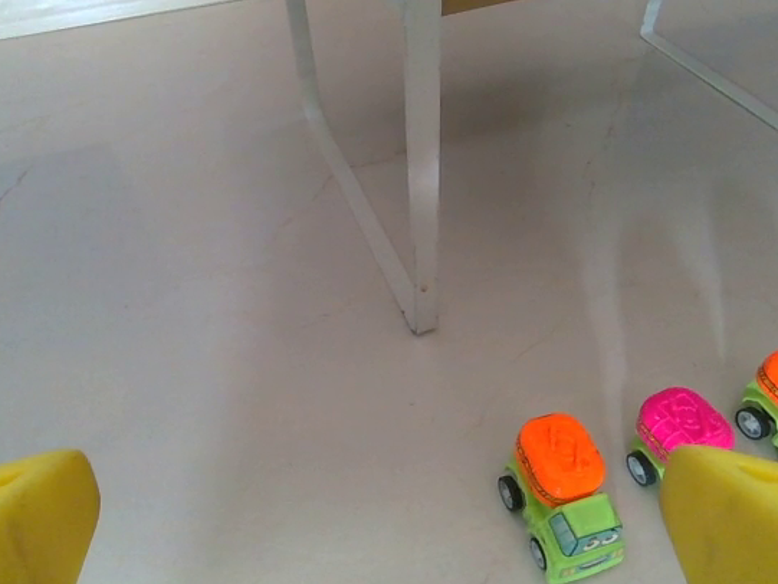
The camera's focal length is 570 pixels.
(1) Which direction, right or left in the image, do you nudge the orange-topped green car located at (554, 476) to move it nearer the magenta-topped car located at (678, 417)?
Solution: right
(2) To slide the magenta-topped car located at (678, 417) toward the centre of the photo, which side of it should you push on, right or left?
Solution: right
